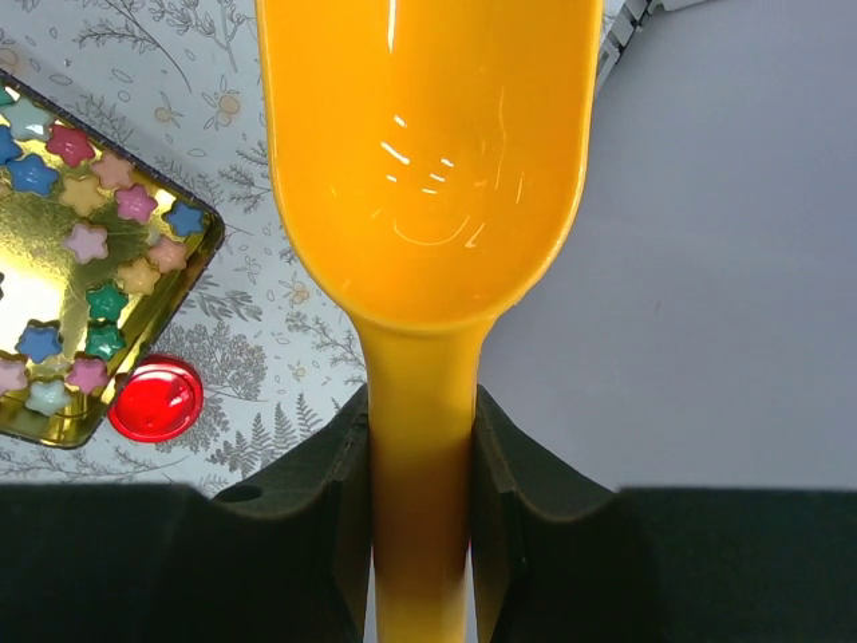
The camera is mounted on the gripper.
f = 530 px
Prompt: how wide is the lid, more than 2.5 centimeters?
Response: Yes.

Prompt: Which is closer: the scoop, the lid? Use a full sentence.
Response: Of the scoop and the lid, the lower depth value goes to the scoop.

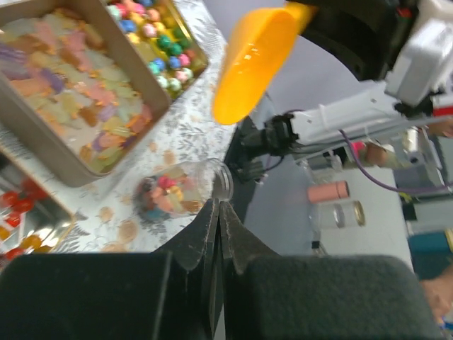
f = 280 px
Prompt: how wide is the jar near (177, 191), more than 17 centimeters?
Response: No.

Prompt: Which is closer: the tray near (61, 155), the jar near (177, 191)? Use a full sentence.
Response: Of the tray near (61, 155) and the jar near (177, 191), the lower depth value goes to the tray.

